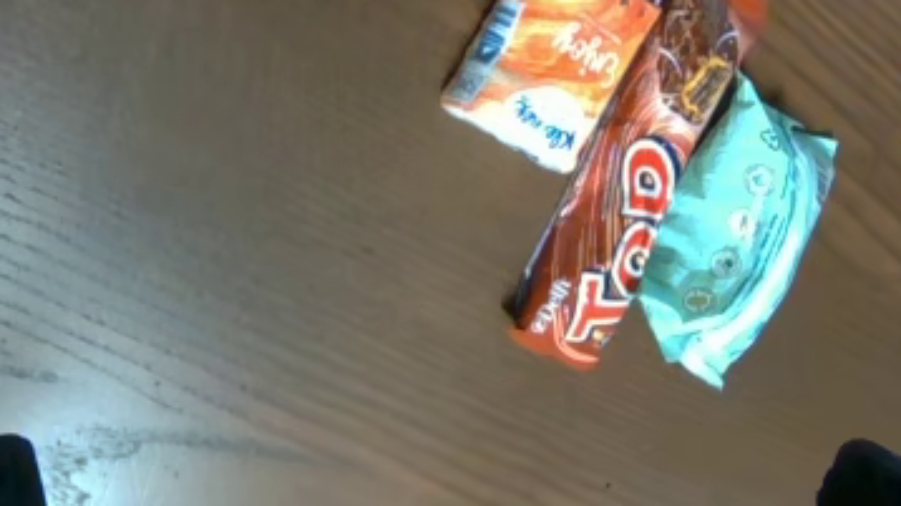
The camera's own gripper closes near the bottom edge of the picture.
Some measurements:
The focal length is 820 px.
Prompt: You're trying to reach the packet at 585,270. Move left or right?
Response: right

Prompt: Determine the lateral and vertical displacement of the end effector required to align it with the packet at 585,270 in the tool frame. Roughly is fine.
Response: 3 inches to the right, then 4 inches down

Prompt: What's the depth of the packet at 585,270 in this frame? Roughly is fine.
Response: 13 inches

